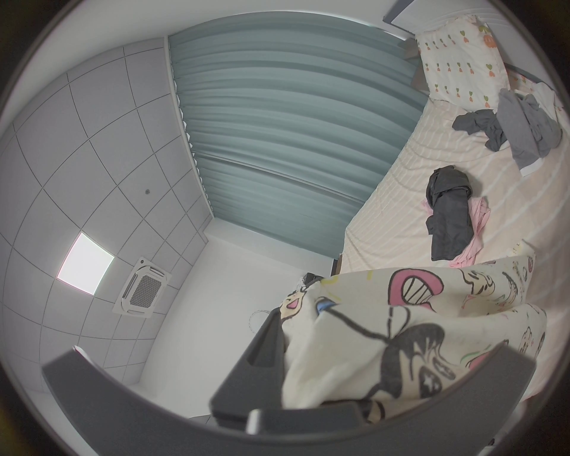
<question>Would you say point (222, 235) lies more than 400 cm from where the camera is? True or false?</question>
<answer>False.</answer>
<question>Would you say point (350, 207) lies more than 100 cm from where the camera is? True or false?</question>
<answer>True.</answer>
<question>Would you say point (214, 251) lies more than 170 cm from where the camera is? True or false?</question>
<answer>True.</answer>
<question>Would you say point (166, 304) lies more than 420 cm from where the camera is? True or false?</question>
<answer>False.</answer>
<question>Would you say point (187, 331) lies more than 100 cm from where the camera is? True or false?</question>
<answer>True.</answer>
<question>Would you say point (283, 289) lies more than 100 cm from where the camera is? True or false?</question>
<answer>True.</answer>
